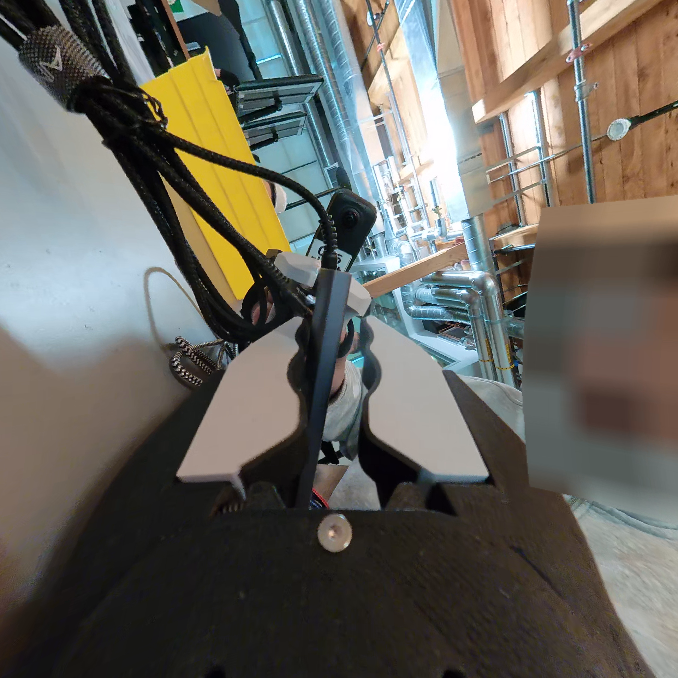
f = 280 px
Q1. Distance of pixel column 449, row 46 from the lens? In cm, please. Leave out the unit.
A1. 224.9

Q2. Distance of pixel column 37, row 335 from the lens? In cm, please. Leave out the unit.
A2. 8.4

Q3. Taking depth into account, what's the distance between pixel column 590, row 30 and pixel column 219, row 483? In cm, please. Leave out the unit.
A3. 289.7

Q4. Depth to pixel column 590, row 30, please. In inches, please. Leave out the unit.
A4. 66.4

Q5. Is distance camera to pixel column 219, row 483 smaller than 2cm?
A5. no

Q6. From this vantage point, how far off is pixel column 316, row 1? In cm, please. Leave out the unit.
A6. 395.4

